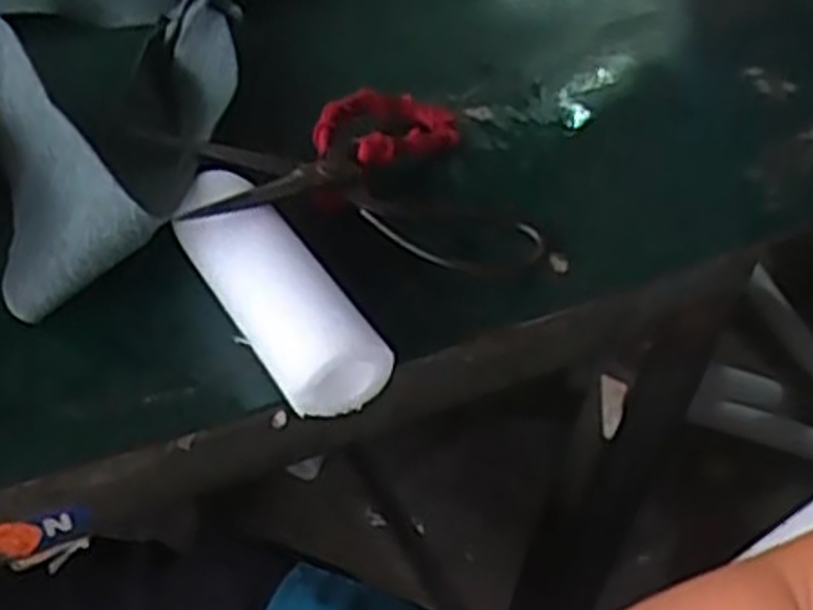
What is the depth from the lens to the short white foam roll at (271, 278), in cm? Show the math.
Edges: (187, 193), (363, 406)
Real span across the line of sight ≈ 12.1 cm
Span in pixels = √((363 - 187)² + (406 - 193)²) = 276 px
Focal length ≈ 1010 px
Depth = focal length × real span / span in pixels = 1010 × 12.1 / 276 = 44.3 cm
